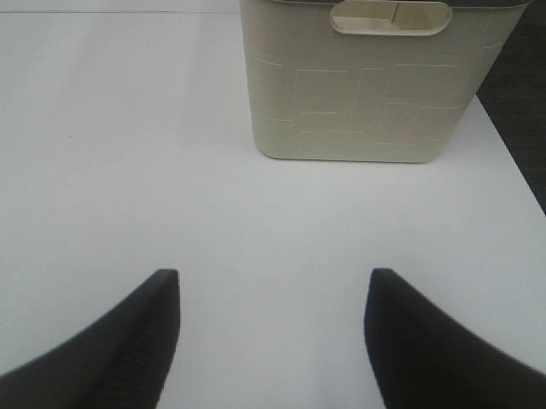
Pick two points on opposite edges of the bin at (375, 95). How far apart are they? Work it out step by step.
Real span: about 21.9 cm
Opposite edges: (247, 81), (482, 81)
Span in pixels = 482 - 247 = 235 px
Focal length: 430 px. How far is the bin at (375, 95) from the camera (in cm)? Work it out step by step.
Depth = focal length * real span / span in pixels = 430 * 21.9 / 235 = 40.1 cm
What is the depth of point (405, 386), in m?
0.093
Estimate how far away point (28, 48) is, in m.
0.610
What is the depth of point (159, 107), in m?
0.540
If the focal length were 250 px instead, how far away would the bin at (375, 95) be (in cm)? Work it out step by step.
Depth = focal length * real span / span in pixels = 250 * 21.9 / 235 = 23.3 cm
